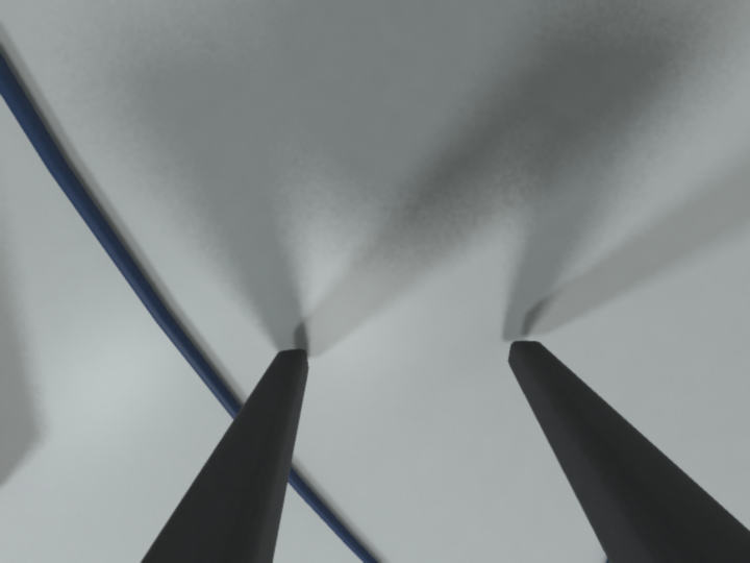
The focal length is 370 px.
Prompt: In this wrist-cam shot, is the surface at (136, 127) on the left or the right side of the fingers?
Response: Left.

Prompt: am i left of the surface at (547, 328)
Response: Yep.

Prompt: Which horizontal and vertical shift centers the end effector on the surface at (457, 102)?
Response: Right: 1 cm; up: 6 cm.

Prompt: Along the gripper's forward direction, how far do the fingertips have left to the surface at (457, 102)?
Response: 1 cm.

